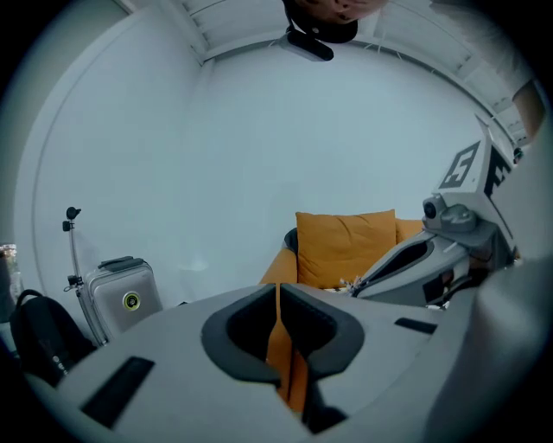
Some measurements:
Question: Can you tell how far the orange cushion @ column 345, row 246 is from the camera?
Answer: Its depth is about 527 millimetres.

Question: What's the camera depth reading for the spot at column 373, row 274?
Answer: Somewhere near 108 millimetres.

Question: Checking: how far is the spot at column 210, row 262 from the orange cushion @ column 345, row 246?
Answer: I get 741 millimetres.

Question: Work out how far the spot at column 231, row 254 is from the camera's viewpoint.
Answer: The camera is 710 millimetres from the spot at column 231, row 254.

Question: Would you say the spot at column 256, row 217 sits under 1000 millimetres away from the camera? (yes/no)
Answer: yes

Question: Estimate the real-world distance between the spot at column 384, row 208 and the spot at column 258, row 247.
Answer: Just about 771 millimetres.

